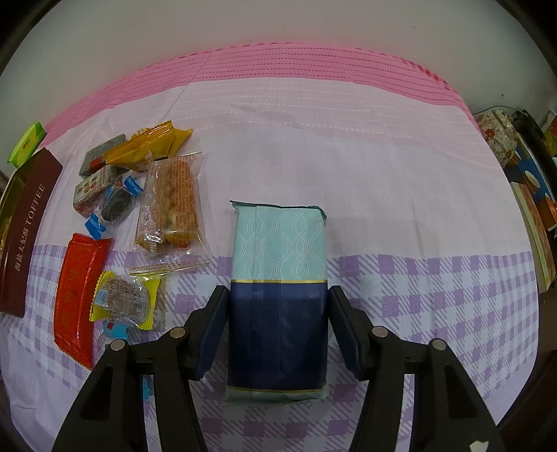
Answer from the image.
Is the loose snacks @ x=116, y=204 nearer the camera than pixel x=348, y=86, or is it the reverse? loose snacks @ x=116, y=204
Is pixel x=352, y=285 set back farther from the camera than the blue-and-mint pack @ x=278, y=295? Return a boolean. True
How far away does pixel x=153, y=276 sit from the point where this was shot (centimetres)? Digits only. 12.1
